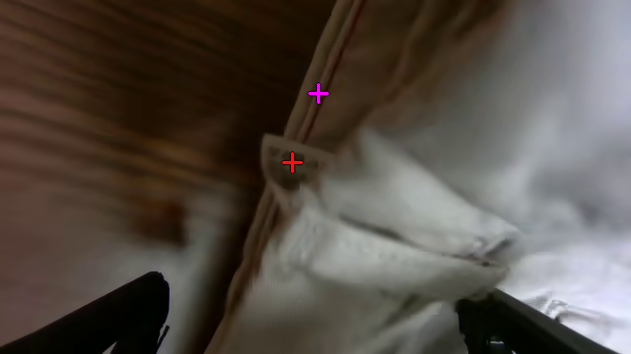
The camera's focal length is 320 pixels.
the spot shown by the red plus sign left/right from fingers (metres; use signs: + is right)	-0.006
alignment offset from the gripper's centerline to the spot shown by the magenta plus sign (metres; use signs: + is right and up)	0.001, 0.052
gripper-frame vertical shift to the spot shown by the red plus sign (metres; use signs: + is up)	0.032
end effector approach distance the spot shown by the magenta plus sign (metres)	0.029
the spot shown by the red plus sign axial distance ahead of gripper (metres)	0.021
